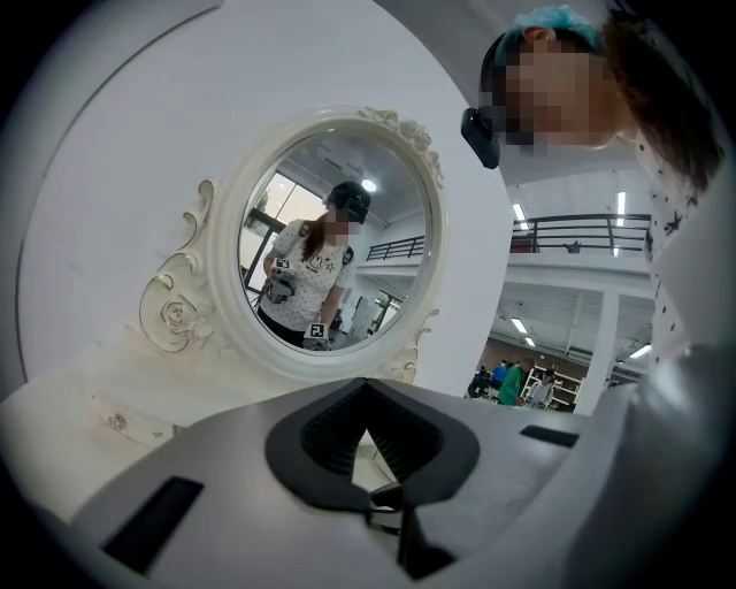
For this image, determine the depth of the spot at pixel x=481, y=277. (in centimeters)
66.4 centimeters
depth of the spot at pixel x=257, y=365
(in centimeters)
28.2 centimeters
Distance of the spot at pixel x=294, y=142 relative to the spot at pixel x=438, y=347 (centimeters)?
67.6 centimeters
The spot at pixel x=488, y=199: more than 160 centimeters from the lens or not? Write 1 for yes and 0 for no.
0
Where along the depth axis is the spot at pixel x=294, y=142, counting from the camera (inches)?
10.5 inches
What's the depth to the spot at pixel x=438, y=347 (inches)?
21.4 inches
